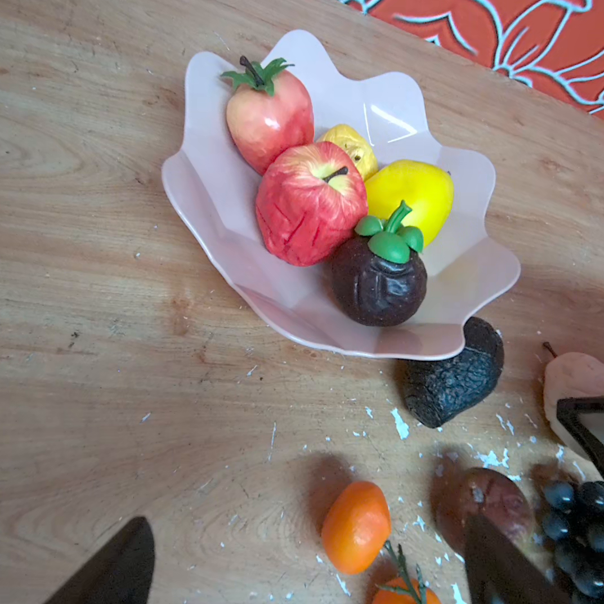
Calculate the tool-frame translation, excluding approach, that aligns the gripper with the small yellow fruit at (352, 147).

Right: 1.4 in, up: 2.7 in.

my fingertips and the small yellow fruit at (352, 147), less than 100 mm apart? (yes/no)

No.

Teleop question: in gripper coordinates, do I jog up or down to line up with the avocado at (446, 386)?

Down.

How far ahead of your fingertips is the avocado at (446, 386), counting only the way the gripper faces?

Approximately 5.4 in.

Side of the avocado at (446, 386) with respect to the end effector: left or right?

Right.

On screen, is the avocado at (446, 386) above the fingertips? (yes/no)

Yes.

